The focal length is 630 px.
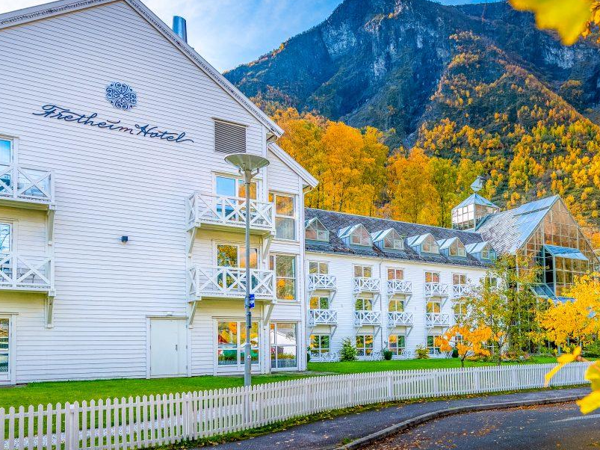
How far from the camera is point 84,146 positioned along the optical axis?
22093mm

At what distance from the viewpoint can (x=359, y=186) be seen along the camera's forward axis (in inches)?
2196

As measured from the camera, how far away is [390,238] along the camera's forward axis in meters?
43.1

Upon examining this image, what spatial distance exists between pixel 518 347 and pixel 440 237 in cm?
1823

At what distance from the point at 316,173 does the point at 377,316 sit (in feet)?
62.1

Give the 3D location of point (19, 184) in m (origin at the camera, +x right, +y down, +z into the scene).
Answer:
(-8.72, -1.28, 20.20)

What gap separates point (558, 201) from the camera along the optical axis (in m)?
49.7

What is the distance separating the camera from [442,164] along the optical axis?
65.3 meters

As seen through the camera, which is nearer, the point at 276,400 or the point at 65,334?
the point at 276,400

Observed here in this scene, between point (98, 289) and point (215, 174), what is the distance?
20.4ft

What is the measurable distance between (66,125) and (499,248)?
36.3 meters

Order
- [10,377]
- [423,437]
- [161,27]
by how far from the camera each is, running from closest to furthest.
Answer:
[423,437], [10,377], [161,27]

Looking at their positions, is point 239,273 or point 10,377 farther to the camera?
point 239,273

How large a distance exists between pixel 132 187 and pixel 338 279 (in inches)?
720

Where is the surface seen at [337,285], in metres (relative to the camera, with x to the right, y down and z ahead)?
(2.33, 3.70, 38.36)

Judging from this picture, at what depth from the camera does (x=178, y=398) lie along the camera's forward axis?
13.0 meters

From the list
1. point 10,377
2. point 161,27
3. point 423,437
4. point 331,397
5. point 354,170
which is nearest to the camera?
point 423,437

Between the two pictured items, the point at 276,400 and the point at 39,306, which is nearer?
the point at 276,400

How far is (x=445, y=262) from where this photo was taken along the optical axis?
43.5m

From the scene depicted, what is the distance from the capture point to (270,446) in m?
11.9

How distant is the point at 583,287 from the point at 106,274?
2693cm

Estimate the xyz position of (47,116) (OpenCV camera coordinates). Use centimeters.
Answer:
(-833, -359, 2138)

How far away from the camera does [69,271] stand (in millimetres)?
21364
